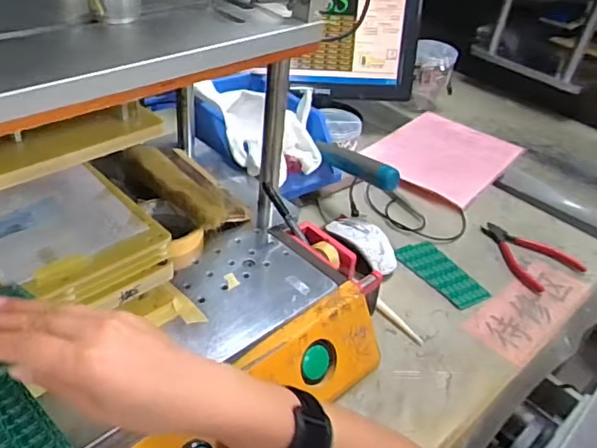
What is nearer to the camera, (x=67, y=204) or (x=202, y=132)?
(x=67, y=204)

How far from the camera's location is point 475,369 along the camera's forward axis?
616 mm

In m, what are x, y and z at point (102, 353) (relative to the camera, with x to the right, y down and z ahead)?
(-0.115, 0.076, 0.306)

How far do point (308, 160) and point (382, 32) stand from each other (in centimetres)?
32.6

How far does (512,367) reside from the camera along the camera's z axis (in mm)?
624

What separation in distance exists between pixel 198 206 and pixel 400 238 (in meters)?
0.325

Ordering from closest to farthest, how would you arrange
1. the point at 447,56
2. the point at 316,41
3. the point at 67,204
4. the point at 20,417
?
the point at 20,417, the point at 316,41, the point at 67,204, the point at 447,56

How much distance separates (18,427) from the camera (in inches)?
13.47

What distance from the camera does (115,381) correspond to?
30.5 cm

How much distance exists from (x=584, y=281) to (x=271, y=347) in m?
0.500

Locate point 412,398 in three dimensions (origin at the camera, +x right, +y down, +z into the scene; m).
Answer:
(0.123, 0.189, 0.581)

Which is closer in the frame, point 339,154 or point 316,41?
point 316,41

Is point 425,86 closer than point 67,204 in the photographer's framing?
No

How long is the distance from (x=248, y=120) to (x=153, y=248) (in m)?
0.331

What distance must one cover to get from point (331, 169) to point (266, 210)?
18.2 centimetres

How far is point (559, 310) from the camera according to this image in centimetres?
72.2

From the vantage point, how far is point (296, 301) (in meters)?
0.554

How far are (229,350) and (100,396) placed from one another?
200mm

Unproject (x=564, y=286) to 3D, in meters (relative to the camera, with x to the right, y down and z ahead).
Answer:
(0.363, 0.086, 0.746)

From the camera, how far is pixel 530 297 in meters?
0.729

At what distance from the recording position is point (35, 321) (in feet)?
1.076

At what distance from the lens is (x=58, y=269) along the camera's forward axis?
1.410 ft

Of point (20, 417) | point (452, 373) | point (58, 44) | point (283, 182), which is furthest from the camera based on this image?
point (283, 182)
